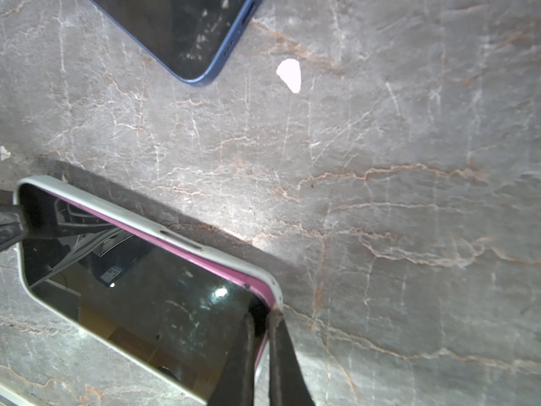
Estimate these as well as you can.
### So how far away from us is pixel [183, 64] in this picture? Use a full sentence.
In camera coordinates, pixel [183, 64] has a depth of 3.6 in.

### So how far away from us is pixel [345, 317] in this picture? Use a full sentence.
In camera coordinates, pixel [345, 317] has a depth of 4.1 in.

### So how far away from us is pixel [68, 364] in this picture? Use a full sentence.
In camera coordinates, pixel [68, 364] has a depth of 6.0 in.

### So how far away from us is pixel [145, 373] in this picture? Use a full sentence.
In camera coordinates, pixel [145, 373] has a depth of 5.4 in.

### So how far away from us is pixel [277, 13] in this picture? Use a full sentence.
In camera coordinates, pixel [277, 13] has a depth of 3.4 in.

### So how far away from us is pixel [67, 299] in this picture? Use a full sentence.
In camera coordinates, pixel [67, 299] has a depth of 5.1 in.

